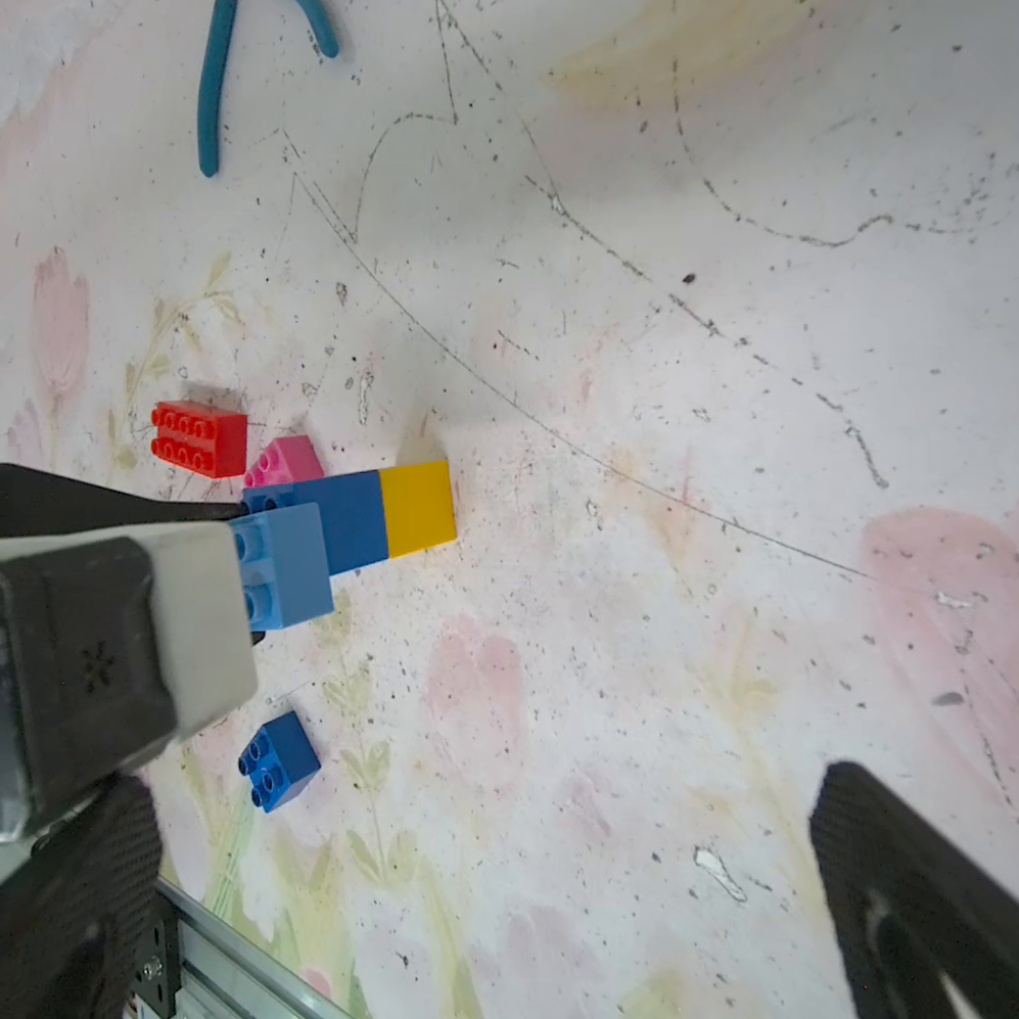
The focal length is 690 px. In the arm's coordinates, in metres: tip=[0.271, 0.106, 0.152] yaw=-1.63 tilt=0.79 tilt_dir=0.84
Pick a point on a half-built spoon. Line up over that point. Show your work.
Half-built spoon: at (356, 518)
Where the gripper would land: (774, 601)
Offset right in the image ≈ -0.128 m
Offset up in the image ≈ 0.016 m
Image right, in the arm's axes = (cos(yaw), sin(yaw)) = (cos(-1.63), sin(-1.63)) = (-0.059, -0.998)
Image up, in the arm's axes = (-sin(yaw), cos(yaw)) = (0.998, -0.059)
Move = offset right × image right + offset up × image up = -0.128 × (-0.059, -0.998) + 0.016 × (0.998, -0.059) = (0.024, 0.127) m
New position = tip + move = (0.271, 0.106) + (0.024, 0.127) = (0.295, 0.233) m
Length of the move = √(0.024² + 0.127²) = 0.129 m
Lined up to begin with (within 0.02 m)? 0.129 ≥ 0.02, so no
